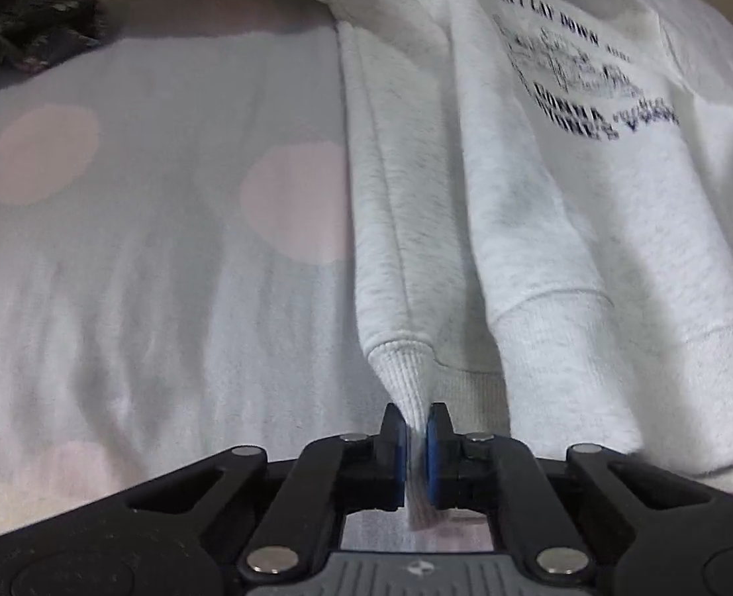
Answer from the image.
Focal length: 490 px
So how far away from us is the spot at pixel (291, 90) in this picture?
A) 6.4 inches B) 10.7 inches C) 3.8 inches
B)
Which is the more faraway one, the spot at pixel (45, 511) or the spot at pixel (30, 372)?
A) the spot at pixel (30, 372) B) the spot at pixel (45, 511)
A)
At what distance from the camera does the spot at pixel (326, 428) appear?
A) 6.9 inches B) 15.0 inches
A)
